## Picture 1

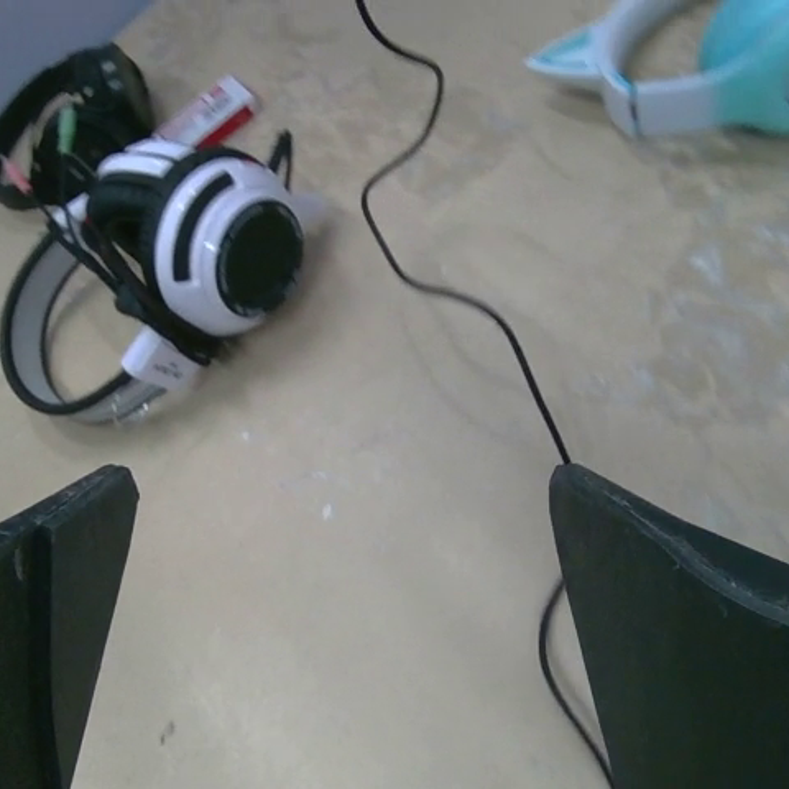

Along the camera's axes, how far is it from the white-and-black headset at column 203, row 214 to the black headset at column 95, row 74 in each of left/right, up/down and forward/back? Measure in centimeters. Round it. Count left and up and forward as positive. [10, 14, 14]
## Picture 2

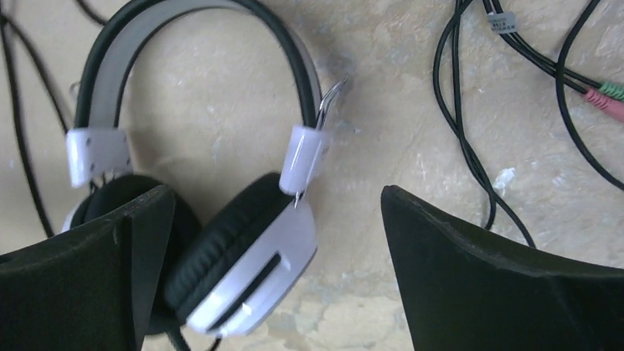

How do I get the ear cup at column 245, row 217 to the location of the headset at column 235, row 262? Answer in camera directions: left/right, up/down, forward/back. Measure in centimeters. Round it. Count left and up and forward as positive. [0, -2, -1]
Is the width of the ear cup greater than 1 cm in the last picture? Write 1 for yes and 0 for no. 1
